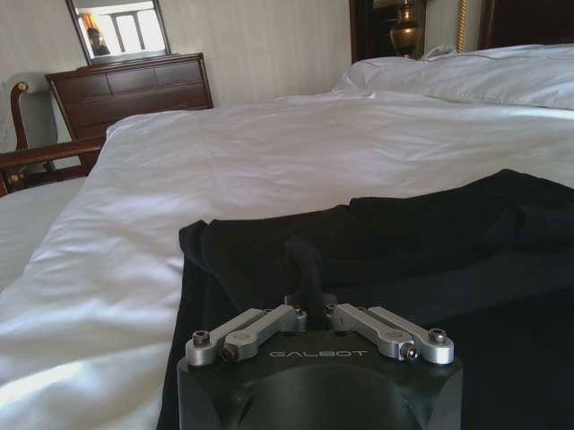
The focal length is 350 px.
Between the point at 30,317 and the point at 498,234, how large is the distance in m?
0.459

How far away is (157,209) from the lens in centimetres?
56.2

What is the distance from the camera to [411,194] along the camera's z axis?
531 mm

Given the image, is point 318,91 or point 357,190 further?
point 318,91

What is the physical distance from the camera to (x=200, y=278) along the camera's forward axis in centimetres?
36.6

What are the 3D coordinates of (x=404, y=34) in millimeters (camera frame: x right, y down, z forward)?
(793, -1281, 2428)

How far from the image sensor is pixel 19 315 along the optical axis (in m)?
0.352

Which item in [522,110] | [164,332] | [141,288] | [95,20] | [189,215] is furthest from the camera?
[95,20]

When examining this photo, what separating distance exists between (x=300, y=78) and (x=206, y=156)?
10.149 feet

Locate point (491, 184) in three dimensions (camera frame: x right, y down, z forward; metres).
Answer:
(0.268, -0.048, 0.466)

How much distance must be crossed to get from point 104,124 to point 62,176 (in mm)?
694

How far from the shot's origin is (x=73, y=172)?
314.0cm

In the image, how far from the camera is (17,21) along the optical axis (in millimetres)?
2732

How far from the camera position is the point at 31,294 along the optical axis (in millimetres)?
381

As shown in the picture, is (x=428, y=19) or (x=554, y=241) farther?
(x=428, y=19)

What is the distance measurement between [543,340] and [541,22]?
2.190 meters

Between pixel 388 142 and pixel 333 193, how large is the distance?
0.280 metres

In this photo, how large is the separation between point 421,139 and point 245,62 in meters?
3.018

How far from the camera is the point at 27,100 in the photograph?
2414mm

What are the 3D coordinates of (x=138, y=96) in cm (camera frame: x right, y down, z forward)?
(-118.7, -97.9, 278.5)

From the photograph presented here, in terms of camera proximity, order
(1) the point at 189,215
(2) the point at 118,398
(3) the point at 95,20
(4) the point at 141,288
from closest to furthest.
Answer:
(2) the point at 118,398
(4) the point at 141,288
(1) the point at 189,215
(3) the point at 95,20

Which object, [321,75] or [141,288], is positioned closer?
[141,288]

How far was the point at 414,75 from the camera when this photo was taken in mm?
1274
